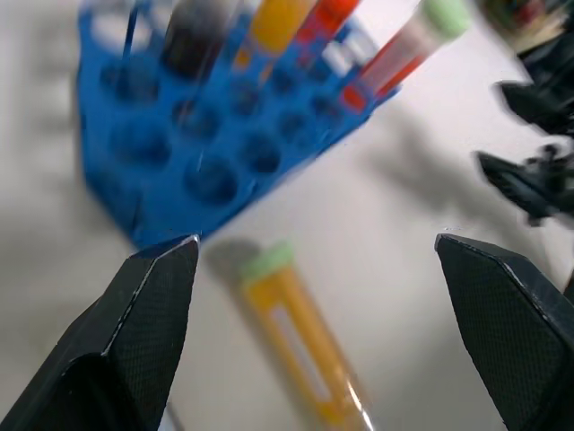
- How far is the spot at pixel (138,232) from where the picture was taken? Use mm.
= 191
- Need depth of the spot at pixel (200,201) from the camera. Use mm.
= 180
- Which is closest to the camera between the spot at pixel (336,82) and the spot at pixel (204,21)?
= spot at pixel (204,21)
